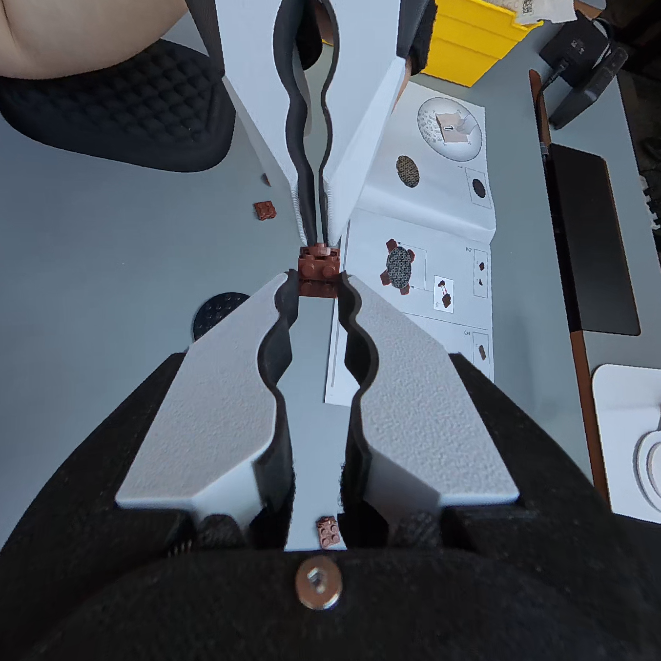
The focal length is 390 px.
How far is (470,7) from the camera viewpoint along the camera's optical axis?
1.229ft

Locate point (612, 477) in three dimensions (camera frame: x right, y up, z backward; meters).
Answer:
(0.291, -0.151, -0.423)

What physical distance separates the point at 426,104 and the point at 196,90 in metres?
0.265

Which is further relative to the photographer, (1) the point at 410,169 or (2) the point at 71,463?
(1) the point at 410,169

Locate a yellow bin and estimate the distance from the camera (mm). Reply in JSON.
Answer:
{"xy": [472, 28], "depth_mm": 399}

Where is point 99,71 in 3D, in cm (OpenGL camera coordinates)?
(-19.8, 22.1, -31.9)

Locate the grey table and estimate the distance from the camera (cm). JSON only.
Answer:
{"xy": [85, 297], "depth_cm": 30.0}

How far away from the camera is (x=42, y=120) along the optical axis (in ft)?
0.975

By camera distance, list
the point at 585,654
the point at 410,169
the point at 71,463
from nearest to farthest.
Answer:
the point at 585,654
the point at 71,463
the point at 410,169

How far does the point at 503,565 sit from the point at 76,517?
63mm

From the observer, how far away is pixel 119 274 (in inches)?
12.23

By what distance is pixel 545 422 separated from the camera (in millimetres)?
415

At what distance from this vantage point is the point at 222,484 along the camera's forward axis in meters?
0.067

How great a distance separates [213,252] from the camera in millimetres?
339

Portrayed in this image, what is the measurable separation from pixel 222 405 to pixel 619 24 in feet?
9.965

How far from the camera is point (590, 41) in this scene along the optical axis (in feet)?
1.791

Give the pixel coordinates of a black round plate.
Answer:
(219, 312)

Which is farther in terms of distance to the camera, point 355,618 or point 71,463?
point 71,463

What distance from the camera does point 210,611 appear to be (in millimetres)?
49

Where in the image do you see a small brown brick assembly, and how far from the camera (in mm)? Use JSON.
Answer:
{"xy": [318, 271], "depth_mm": 145}

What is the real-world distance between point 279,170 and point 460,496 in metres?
0.113

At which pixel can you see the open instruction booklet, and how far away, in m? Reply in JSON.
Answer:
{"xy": [419, 246], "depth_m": 0.409}
